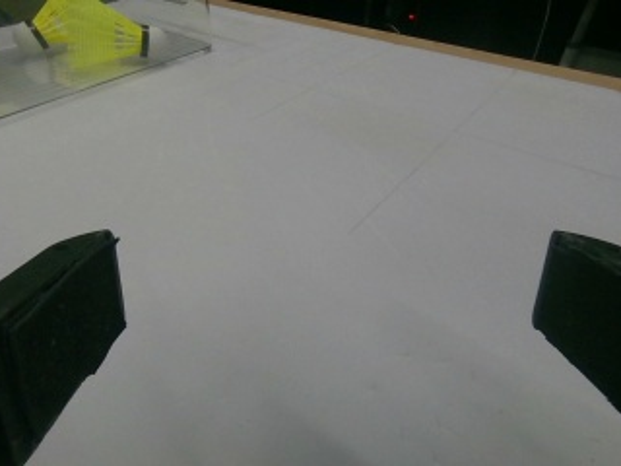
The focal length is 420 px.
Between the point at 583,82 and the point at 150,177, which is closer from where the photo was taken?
the point at 150,177

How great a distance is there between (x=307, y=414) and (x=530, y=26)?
1.625 metres

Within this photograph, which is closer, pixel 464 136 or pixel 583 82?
pixel 464 136

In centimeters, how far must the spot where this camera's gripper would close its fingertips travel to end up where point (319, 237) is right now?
9.1

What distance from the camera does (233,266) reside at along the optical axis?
0.611ft

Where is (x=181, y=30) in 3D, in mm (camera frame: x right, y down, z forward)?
(-114, -179, 367)

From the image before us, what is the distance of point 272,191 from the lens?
0.231m

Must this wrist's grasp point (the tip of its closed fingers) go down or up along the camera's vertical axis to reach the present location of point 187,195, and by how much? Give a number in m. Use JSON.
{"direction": "up", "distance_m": 0.027}

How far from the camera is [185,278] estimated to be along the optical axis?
180mm

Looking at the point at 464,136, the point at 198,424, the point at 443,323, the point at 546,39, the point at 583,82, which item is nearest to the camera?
the point at 198,424

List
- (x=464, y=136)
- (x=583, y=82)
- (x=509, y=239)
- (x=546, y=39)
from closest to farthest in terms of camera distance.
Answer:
(x=509, y=239) → (x=464, y=136) → (x=583, y=82) → (x=546, y=39)

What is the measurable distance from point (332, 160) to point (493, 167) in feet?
0.317

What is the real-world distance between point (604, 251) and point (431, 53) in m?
0.383

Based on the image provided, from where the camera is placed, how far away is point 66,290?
0.215 ft

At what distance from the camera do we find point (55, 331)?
63mm

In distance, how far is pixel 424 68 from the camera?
1.246 ft

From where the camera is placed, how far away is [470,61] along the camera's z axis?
1.303 feet

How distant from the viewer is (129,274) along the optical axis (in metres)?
0.180

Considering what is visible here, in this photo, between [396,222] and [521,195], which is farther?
[521,195]

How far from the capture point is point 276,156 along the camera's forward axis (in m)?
0.258

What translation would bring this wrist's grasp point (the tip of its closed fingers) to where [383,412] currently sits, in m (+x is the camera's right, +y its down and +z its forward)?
(0.020, 0.053, 0.027)

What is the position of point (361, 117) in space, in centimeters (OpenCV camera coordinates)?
(3.6, -8.2, 30.3)

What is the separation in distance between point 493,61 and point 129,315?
389 millimetres

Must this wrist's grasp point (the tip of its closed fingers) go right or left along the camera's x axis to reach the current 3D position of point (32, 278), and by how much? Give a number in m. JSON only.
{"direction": "left", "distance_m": 0.047}

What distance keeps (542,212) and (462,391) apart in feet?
0.403

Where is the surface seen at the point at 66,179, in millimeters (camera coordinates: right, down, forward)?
(-139, -30, 233)

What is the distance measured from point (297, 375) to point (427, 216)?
0.113m
